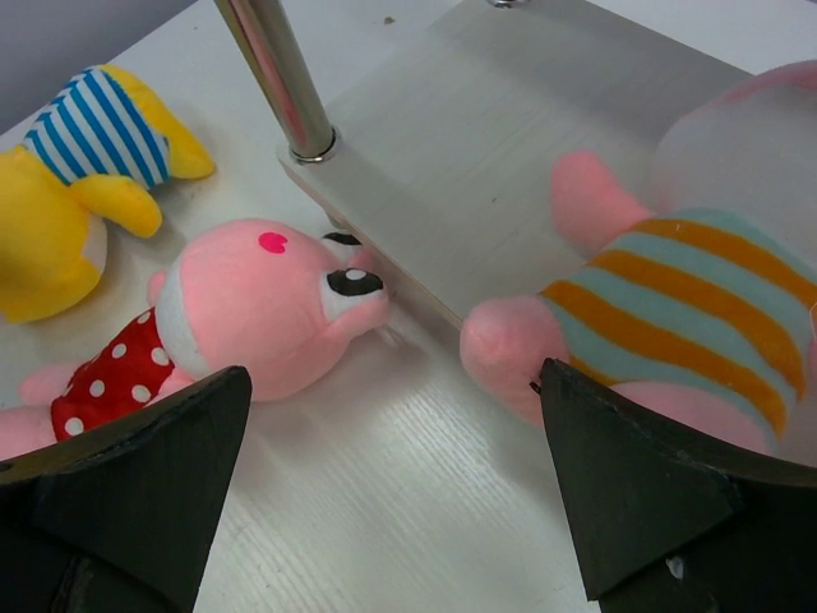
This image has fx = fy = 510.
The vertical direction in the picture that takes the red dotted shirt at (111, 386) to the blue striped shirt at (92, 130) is up.
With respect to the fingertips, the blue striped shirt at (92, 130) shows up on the left side of the frame.
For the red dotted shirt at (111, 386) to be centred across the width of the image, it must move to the right.
